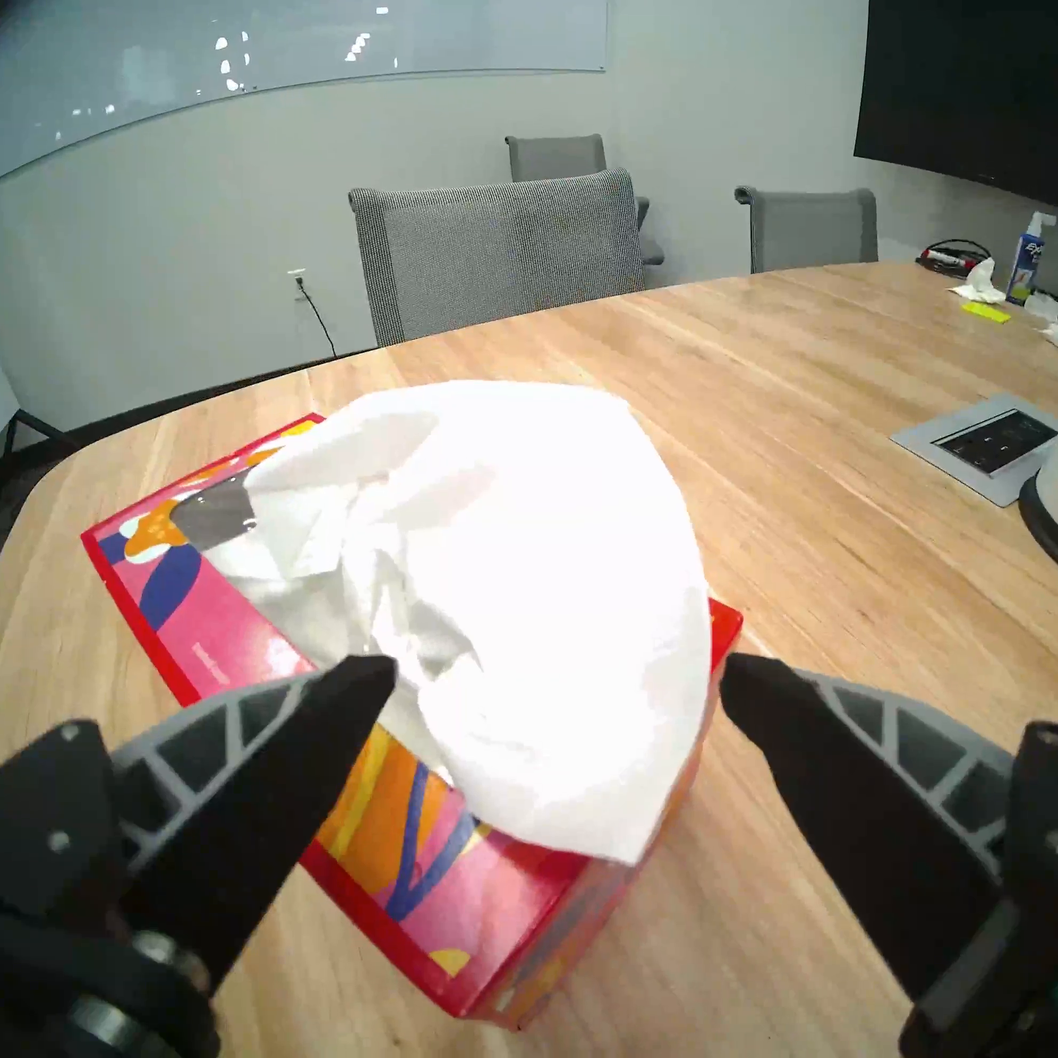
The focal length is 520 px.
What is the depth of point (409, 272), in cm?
72.9
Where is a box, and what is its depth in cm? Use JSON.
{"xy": [484, 916], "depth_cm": 9.1}
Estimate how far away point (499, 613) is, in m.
0.12
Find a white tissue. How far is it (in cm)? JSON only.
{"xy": [489, 534], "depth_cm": 13.0}
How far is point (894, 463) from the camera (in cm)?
42.0
